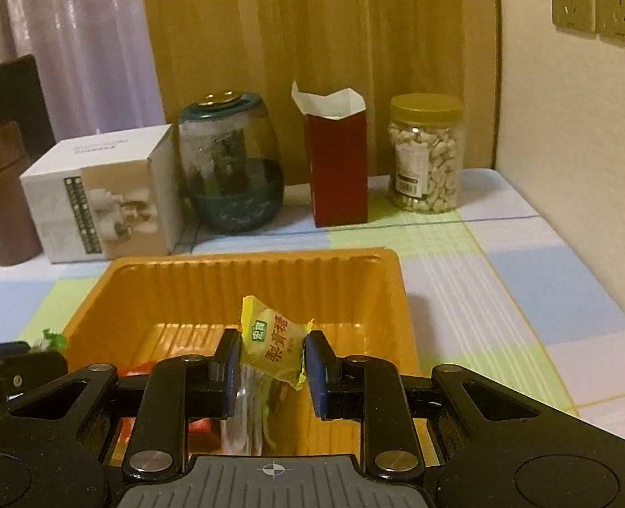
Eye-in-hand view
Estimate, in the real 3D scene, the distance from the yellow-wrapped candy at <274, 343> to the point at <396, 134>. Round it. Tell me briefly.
approx 42 cm
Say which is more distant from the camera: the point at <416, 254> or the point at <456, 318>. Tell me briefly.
Farther: the point at <416, 254>
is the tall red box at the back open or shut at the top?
open
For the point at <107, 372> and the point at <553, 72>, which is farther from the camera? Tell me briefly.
The point at <553, 72> is the more distant one.
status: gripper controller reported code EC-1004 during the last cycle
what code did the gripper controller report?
EC-1004
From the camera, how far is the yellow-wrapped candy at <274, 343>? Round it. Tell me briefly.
It's about 14 cm away.
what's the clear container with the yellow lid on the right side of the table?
a jar of nuts or similar snacks
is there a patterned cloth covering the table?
yes, the table has a checkered cloth on it.
